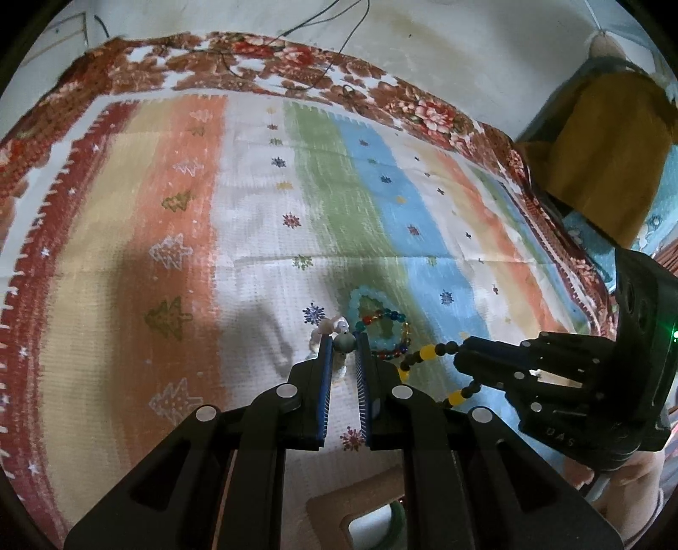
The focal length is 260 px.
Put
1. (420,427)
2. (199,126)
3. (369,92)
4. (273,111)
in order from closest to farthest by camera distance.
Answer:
(420,427) < (199,126) < (273,111) < (369,92)

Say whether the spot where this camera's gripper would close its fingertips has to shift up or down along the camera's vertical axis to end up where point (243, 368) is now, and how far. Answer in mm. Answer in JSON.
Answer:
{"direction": "down", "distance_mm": 35}

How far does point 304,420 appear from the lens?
0.234 feet

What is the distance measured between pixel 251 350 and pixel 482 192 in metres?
0.741

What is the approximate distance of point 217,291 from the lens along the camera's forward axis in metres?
0.210

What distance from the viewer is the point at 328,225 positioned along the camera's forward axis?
313 millimetres

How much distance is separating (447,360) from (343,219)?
217mm

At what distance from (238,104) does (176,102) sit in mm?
128

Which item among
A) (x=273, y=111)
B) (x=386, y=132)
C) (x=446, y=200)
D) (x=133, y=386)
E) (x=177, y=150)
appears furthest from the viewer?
(x=386, y=132)

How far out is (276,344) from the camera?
210 mm

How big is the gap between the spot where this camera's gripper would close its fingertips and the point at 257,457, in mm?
83

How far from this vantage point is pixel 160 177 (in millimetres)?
240

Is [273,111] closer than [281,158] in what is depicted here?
No

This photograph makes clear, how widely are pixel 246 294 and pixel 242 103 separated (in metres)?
0.414

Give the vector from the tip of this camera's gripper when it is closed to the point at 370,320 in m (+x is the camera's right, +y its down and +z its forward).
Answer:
(0.028, 0.006, 0.125)

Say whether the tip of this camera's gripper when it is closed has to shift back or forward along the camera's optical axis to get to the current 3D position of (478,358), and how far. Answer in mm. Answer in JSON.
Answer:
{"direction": "forward", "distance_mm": 21}

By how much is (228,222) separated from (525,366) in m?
0.292

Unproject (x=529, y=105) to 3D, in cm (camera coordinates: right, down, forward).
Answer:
(101.8, -95.6, 90.7)

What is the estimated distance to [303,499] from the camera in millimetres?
144

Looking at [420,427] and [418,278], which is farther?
[418,278]

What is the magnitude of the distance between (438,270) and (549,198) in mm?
1128

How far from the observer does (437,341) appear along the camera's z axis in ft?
0.943

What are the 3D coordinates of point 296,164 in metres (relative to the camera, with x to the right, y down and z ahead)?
(-0.068, -0.169, 0.353)

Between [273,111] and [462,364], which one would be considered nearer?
[462,364]

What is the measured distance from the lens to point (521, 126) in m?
1.039

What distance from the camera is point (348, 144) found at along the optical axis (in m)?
0.452

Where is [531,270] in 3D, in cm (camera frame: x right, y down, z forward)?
(47.7, -2.3, 53.7)
